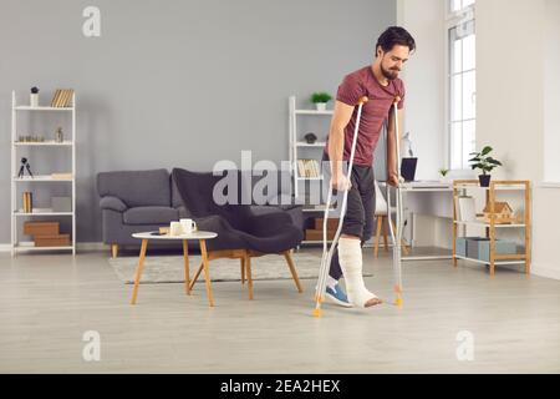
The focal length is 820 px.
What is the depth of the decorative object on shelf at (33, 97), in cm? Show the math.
Endpoints: (34, 86), (33, 107)
Real size ≈ 21.3 cm
Apparent size = √((34 − 33)² + (107 − 86)²) = 21 px
Distance = focal length × real size / apparent size = 820 × 21.3 / 21 = 831.7 cm
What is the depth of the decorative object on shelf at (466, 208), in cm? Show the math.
Endpoints: (466, 195), (466, 221)
Real size ≈ 21.8 cm
Apparent size = 221 − 195 = 26 px
Distance = focal length × real size / apparent size = 820 × 21.8 / 26 = 687.5 cm
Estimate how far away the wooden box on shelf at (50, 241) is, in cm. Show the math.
Endpoints: (33, 241), (70, 239)
Real size ≈ 38.2 cm
Apparent size = √((70 − 33)² + (241 − 239)²) = 37 px
Distance = focal length × real size / apparent size = 820 × 38.2 / 37 = 846.6 cm
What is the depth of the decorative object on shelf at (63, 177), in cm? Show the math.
Endpoints: (51, 176), (72, 176)
Real size ≈ 21.8 cm
Apparent size = 72 − 51 = 21 px
Distance = focal length × real size / apparent size = 820 × 21.8 / 21 = 851.2 cm
